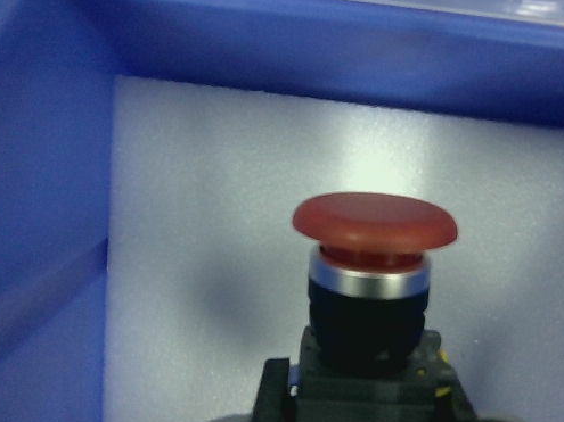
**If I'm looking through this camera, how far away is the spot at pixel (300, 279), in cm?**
17.6 centimetres

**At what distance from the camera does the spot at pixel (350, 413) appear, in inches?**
5.2 inches

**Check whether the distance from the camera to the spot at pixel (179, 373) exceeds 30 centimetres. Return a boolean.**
False

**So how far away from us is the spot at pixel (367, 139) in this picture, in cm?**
16.4 centimetres

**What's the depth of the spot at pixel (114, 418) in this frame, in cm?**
18.9 centimetres

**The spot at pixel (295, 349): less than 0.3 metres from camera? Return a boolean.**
True

